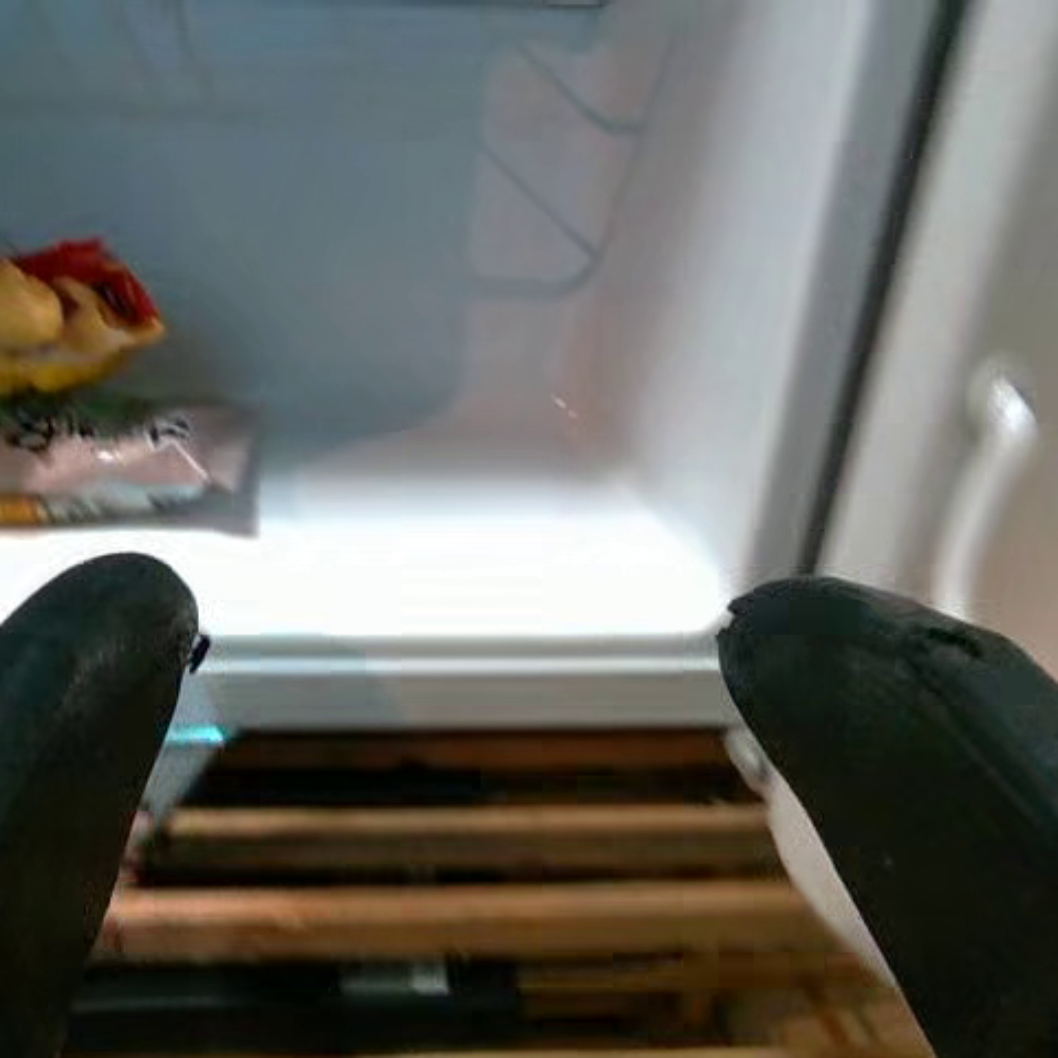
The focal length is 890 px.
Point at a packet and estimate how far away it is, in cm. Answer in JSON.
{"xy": [5, 373], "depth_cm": 30.9}
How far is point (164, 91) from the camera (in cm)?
39.8
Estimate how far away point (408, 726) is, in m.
0.284
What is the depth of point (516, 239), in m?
0.426
